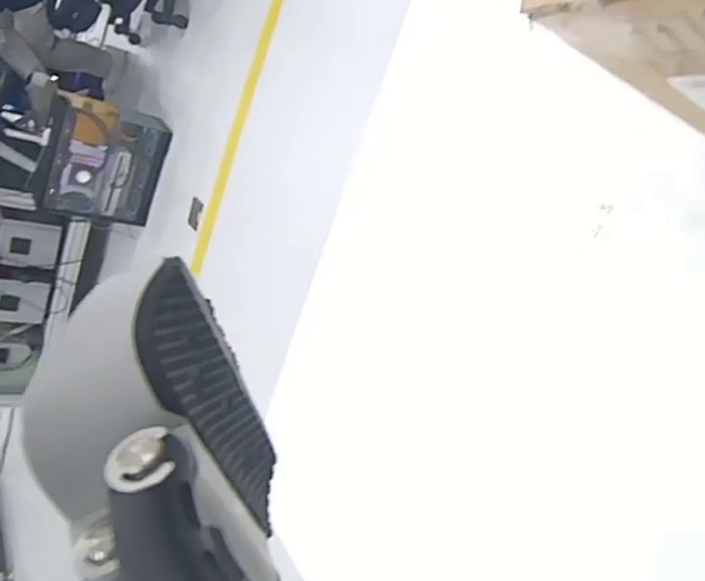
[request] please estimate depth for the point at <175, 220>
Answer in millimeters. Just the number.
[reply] 2736
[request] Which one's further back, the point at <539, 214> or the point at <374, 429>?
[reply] point at <374, 429>
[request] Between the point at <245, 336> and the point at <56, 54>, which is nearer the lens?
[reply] point at <245, 336>
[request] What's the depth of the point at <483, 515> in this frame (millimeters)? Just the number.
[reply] 415
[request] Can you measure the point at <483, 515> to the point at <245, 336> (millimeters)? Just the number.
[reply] 1767
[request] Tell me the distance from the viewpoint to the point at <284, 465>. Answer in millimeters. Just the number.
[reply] 644
